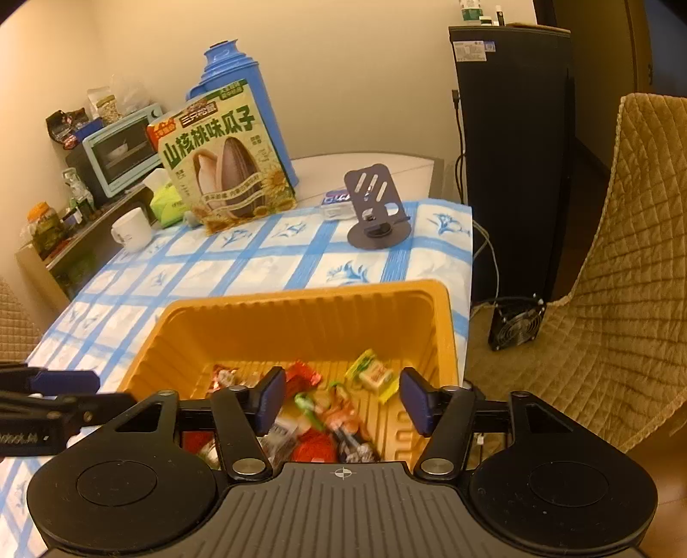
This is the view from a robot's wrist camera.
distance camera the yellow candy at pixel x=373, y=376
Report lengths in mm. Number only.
256
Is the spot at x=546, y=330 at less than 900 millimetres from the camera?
yes
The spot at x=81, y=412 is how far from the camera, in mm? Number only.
121
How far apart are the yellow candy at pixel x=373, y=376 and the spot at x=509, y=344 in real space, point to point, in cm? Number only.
48.5
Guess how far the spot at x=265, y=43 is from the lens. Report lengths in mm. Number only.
900
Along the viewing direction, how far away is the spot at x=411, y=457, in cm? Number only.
20.8
